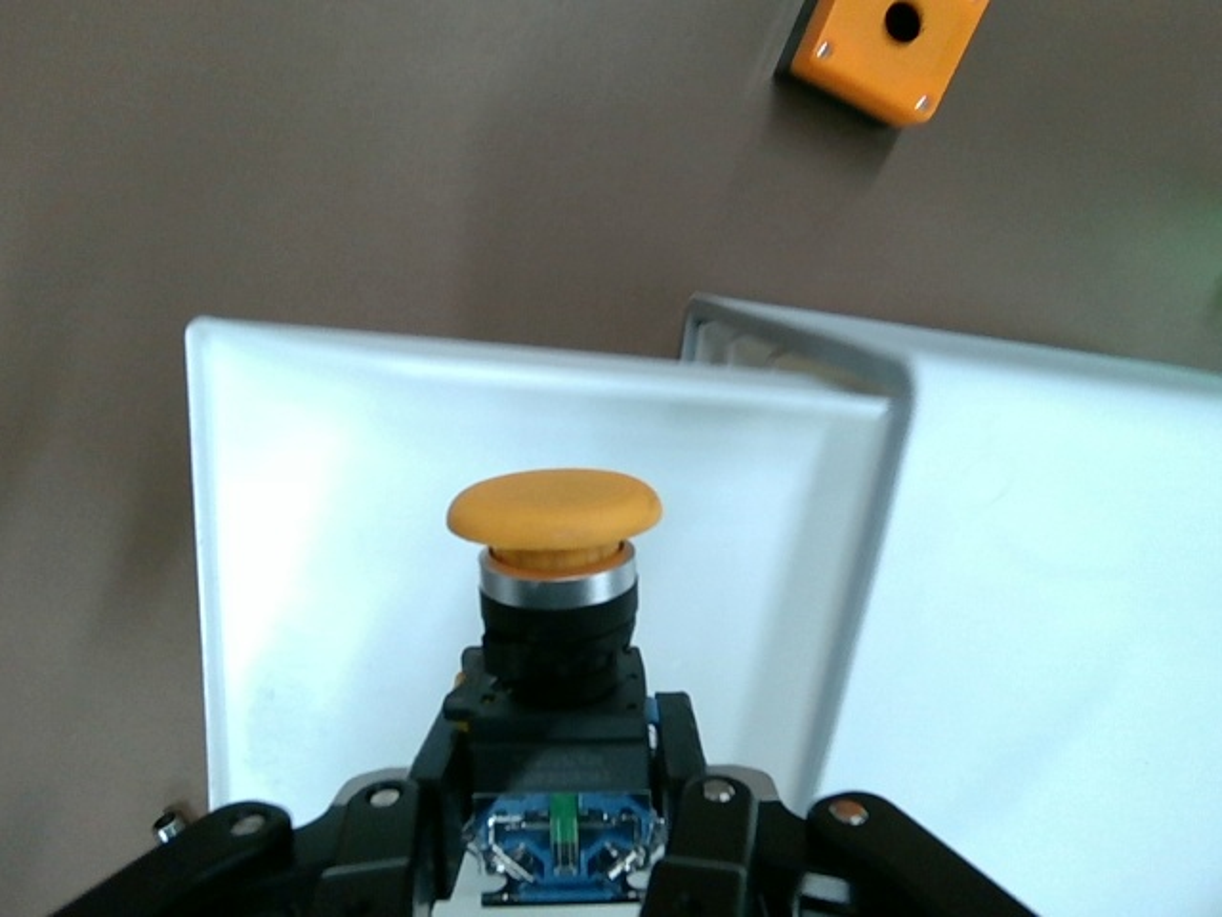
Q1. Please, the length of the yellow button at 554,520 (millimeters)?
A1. around 40 millimeters

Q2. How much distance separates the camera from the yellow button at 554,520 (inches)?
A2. around 5.3 inches

